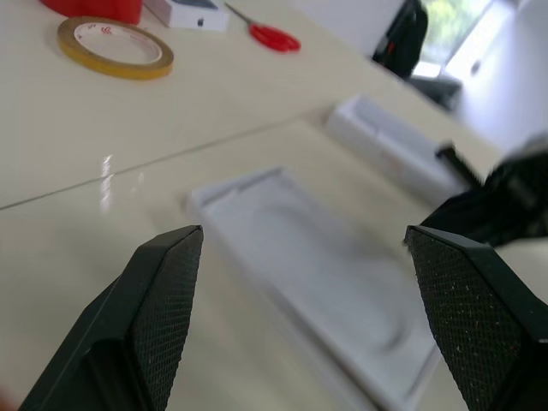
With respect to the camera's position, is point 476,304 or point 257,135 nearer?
point 476,304

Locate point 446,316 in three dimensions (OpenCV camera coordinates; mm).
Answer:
(41, 26, 80)

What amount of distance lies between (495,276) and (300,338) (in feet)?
0.483

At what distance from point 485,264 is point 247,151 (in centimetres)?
26.0

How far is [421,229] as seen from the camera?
96mm

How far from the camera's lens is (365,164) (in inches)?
15.30

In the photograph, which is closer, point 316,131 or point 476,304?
point 476,304

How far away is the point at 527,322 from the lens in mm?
58

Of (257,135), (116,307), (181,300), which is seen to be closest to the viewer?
(116,307)

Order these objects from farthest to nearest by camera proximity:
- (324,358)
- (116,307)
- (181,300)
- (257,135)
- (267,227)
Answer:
(257,135)
(267,227)
(324,358)
(181,300)
(116,307)

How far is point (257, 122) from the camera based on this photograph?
358 millimetres

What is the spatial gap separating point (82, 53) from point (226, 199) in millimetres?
199

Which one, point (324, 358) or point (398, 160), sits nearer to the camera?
point (324, 358)

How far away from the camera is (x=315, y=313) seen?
214 millimetres

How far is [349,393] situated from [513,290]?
149 millimetres

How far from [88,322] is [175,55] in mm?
400

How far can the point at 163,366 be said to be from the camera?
6.9cm

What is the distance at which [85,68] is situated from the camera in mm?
306

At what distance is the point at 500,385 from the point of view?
2.43 inches

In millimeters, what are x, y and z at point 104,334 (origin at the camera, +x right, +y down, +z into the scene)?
(-29, 21, 56)

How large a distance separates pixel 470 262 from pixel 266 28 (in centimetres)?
60.4

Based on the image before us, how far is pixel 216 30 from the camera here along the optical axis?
50.3cm

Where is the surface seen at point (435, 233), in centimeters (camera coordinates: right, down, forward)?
(4.4, 0.7, 9.2)
